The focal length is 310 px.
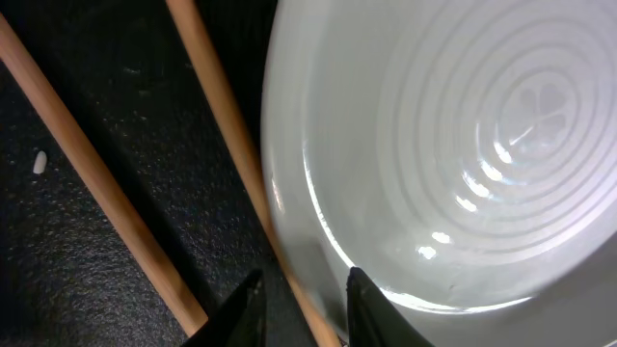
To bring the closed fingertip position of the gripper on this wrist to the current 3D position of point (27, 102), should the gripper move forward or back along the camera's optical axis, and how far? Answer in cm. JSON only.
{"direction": "back", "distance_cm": 1.9}

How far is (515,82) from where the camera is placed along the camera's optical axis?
0.099 metres

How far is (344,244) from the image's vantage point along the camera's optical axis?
0.317ft

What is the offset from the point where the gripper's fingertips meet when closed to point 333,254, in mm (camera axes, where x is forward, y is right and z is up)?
(0, 8, 9)

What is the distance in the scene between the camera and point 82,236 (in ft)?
0.293

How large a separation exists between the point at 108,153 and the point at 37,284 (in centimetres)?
4.6

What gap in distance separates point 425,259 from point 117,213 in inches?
3.86

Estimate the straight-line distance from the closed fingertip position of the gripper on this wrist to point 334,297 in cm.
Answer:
1.0

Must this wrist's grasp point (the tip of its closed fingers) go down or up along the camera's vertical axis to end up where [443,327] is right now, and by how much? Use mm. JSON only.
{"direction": "down", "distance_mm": 22}

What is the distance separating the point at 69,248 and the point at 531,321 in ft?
0.532

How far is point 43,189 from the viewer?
0.083 meters

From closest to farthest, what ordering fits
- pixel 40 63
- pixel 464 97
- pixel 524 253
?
pixel 40 63, pixel 464 97, pixel 524 253

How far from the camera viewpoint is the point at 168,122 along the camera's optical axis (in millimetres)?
85

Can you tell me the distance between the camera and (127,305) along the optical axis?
3.87 inches

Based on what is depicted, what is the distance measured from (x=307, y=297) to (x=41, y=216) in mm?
78

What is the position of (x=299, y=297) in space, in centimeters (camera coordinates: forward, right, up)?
(10.4, -0.3, -4.1)

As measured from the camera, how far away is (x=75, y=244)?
89mm

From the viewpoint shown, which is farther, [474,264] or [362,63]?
[474,264]

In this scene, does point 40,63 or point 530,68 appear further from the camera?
point 530,68

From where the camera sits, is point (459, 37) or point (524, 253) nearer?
point (459, 37)

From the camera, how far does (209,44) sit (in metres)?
0.080

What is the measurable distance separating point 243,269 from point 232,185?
29mm

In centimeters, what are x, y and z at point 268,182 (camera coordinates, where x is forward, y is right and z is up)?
(8.6, -1.1, -0.2)

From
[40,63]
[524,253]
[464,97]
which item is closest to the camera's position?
[40,63]

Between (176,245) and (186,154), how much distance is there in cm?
2.9

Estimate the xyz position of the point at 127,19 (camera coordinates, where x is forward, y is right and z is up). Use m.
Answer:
(0.076, -0.045, 0.038)

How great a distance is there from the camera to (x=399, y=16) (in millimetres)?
86
